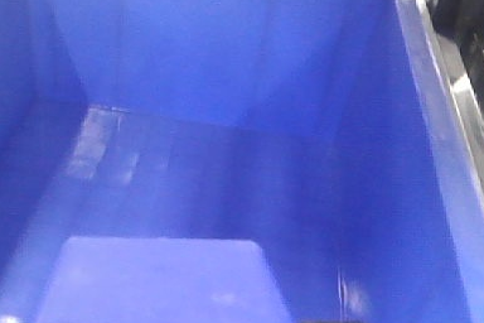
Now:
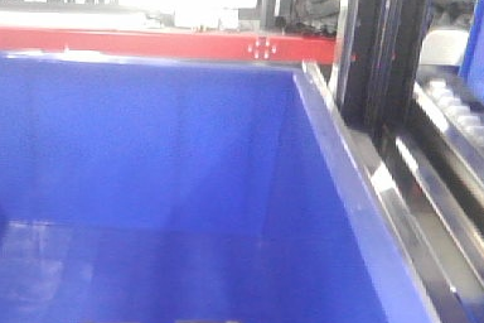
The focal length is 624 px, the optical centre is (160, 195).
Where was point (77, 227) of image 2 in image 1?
[154, 117]
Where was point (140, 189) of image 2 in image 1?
[219, 86]
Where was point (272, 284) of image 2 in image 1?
[338, 191]
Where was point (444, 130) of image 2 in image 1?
out of view
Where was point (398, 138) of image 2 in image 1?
out of view
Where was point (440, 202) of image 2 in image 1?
out of view
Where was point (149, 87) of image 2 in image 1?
out of view
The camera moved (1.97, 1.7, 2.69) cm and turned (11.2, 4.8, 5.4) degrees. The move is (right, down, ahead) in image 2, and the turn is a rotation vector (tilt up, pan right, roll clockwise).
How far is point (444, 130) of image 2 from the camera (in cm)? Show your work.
Same point in image 1: out of view, so can't triangulate
Estimated depth ≈ 82.5 cm
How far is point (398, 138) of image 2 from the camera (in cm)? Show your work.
Same point in image 1: out of view, so can't triangulate
Estimated depth ≈ 86.7 cm
